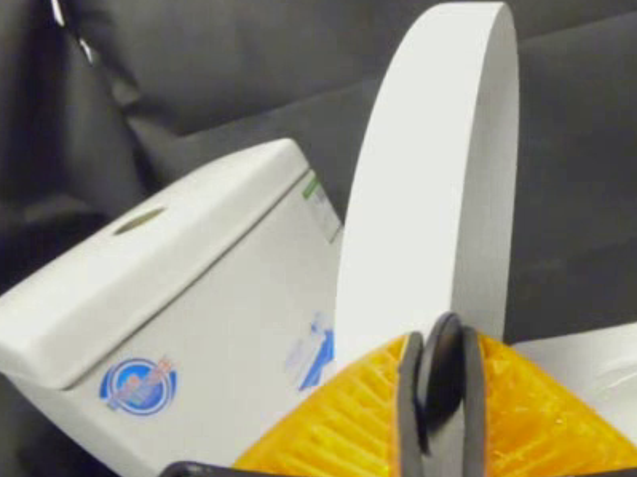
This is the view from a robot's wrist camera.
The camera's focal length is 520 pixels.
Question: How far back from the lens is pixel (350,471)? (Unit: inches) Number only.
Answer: 3.6

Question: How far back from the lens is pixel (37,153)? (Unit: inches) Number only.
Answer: 19.4

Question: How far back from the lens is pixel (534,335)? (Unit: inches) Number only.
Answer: 31.2

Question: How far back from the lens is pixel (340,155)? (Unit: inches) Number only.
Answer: 26.6

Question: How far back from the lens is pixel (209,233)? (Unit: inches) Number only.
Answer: 13.7

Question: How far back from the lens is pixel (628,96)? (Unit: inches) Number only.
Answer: 22.1

